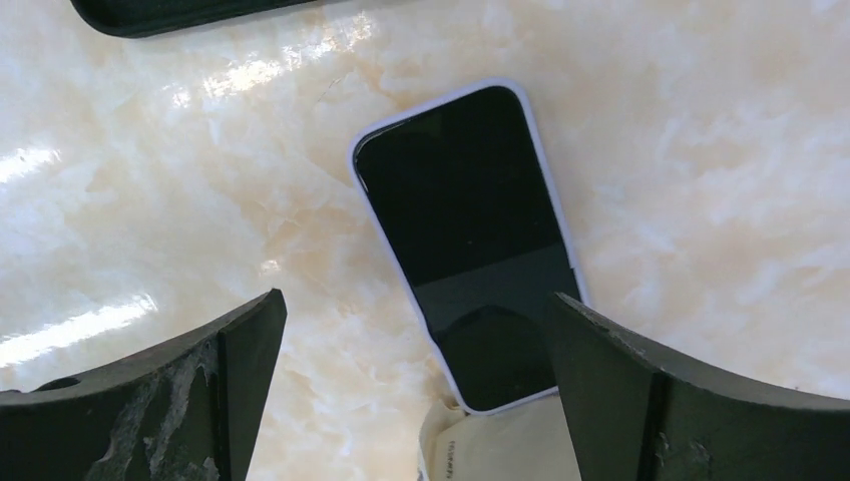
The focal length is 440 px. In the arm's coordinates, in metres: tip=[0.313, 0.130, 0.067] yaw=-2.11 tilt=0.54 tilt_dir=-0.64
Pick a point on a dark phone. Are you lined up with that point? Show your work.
Dark phone: pixel (447, 165)
Where the gripper would land: (408, 254)
Error right in the image ≈ 0.017 m
Error up in the image ≈ 0.040 m
Image right, in the arm's axes = (cos(yaw), sin(yaw)) = (cos(-2.11), sin(-2.11)) = (-0.513, -0.858)
Image up, in the arm's axes = (-sin(yaw), cos(yaw)) = (0.858, -0.513)
Move = error right * image right + error up * image up = 0.017 * (-0.513, -0.858) + 0.040 * (0.858, -0.513) = (0.026, -0.035) m
Target = tip + move = (0.313, 0.130) + (0.026, -0.035) = (0.339, 0.095) m
Length of the move = sqrt(0.026^2 + (-0.035)^2) = 0.044 m
Lined up (within 0.02 m)? 0.044 >= 0.02, so no
